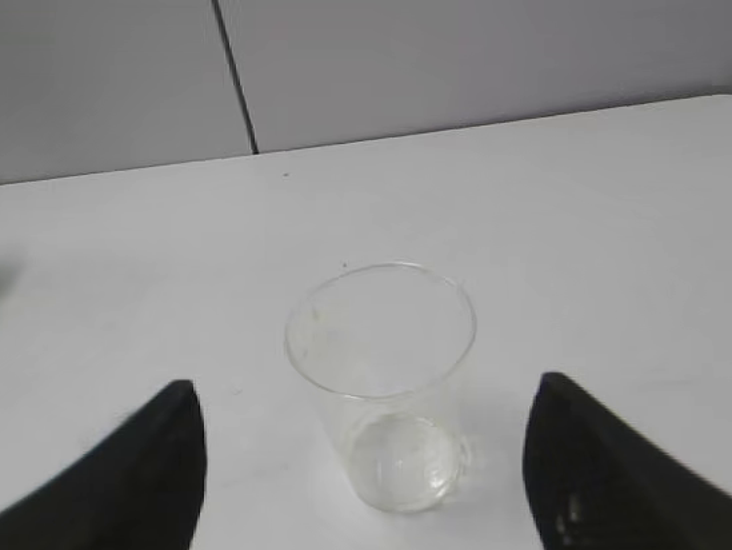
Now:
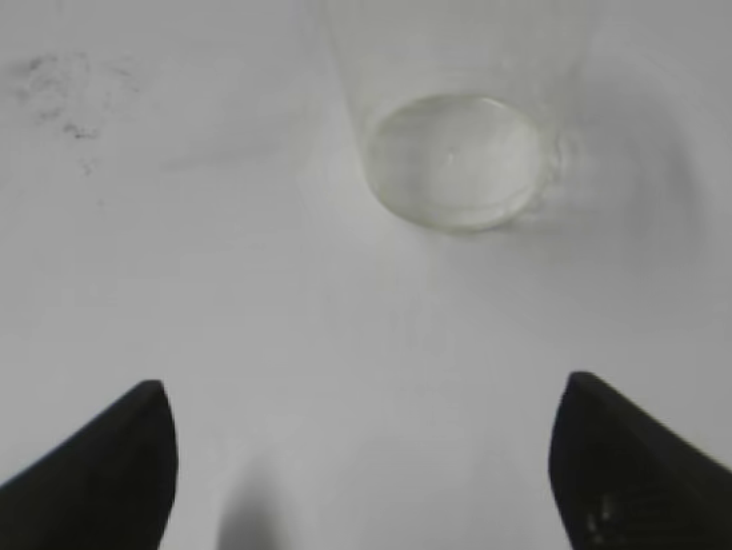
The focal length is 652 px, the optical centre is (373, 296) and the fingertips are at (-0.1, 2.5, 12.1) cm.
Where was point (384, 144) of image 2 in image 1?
[358, 455]
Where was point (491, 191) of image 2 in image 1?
[426, 483]
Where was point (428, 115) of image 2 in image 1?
[383, 432]
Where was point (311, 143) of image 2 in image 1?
[311, 459]
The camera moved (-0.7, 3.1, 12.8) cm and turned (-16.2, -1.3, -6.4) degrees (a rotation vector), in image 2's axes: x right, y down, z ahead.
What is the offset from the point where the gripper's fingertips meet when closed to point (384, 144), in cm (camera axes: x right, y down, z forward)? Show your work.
In image 1: (358, 455)
Lens distortion: small
Corrected for the turn = (358, 455) rotated by (16.2, 1.3, 6.4) degrees = (366, 266)
Disparity in y = 266 - 144 = 122 px
Pixels from centre = 266 - 296 = -30 px
Depth = (focal length · move down - pixels from centre · move ahead) / disparity = (652 · 3.1 - (-30) · 12.8) / 122 = (2021.2 - (-384)) / 122 = 2405.2 / 122 = 19.7 cm
Right of the camera = (x - centre x) · depth / focal length = (384 - 373) · 19.7 / 652 = 0.3 cm
Down from the camera = (y - centre y) · depth / focal length = (144 - 296) · 19.7 / 652 = -4.6 cm
Offset = (right, down, depth) - fingertips = (0.3, -4.6, 19.7) - (-0.1, 2.5, 12.1) = (0.4, -7.1, 7.6) cm
Would the fingertips close on that exact spot? no
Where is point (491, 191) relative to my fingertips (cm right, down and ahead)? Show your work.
In image 1: (426, 483)
Lens distortion: small
Corrected for the turn = (426, 483) rotated by (16.2, 1.3, 6.4) degrees = (428, 300)
Disparity in y = 300 - 191 = 109 px
Pixels from centre = 300 - 296 = 4 px
Depth = (focal length · move down - pixels from centre · move ahead) / disparity = (652 · 3.1 - 4 · 12.8) / 109 = (2021.2 - 51.2) / 109 = 1970 / 109 = 18.1 cm
Right of the camera = (x - centre x) · depth / focal length = (491 - 373) · 18.1 / 652 = 3.3 cm
Down from the camera = (y - centre y) · depth / focal length = (191 - 296) · 18.1 / 652 = -2.9 cm
Offset = (right, down, depth) - fingertips = (3.3, -2.9, 18.1) - (-0.1, 2.5, 12.1) = (3.4, -5.4, 6.0) cm
Would the fingertips close on that exact spot? no
